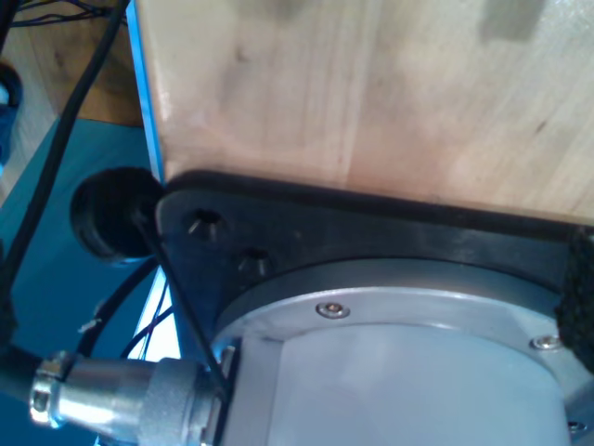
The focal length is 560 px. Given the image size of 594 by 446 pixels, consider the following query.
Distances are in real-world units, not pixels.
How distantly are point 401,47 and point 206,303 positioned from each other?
0.296ft

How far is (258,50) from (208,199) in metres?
0.04

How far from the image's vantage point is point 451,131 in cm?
11.1

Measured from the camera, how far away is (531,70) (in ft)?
0.32

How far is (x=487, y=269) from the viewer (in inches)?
5.18

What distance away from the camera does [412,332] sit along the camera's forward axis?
0.14 m

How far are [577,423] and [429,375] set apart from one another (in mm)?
79

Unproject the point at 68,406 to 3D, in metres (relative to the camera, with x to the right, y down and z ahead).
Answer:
(-0.058, 0.046, 0.147)

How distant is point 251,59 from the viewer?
10.4 centimetres

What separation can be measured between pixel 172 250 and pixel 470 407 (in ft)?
0.26

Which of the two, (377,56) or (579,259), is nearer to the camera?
(377,56)

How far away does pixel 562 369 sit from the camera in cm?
15.1

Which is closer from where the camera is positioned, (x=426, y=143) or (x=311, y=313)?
(x=426, y=143)

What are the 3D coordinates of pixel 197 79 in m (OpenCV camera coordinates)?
(-0.019, -0.028, 0.109)

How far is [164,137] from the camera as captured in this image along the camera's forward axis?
12.2 cm

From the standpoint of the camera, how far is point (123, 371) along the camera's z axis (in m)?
0.15

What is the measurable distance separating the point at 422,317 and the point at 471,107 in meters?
0.06

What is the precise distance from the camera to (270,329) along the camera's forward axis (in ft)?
0.50

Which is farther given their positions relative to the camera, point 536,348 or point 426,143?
point 536,348

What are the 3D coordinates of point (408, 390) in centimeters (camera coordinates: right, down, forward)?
(2.6, 3.7, 12.7)
